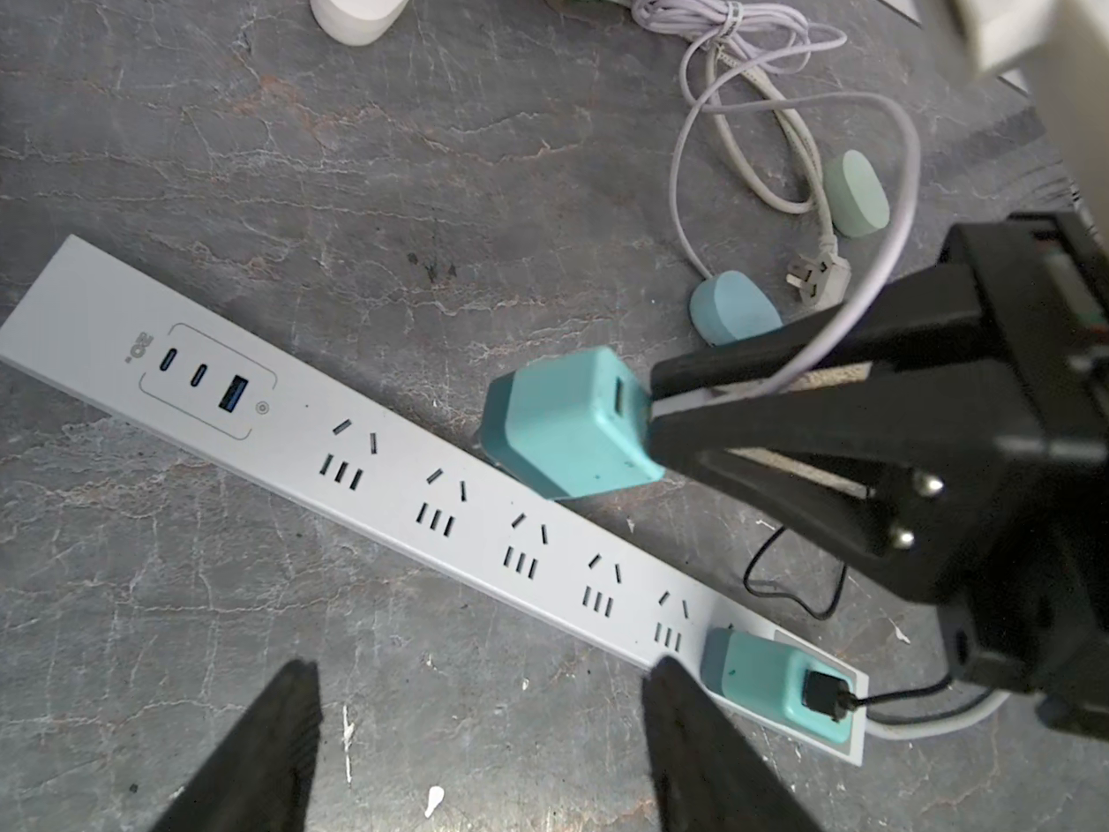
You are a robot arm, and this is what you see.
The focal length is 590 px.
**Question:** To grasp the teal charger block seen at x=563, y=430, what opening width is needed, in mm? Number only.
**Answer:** 52

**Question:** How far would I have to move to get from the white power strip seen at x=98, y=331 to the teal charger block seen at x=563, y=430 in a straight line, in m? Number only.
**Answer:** 0.157

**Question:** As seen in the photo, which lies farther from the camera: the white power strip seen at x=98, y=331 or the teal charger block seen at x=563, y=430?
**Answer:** white power strip

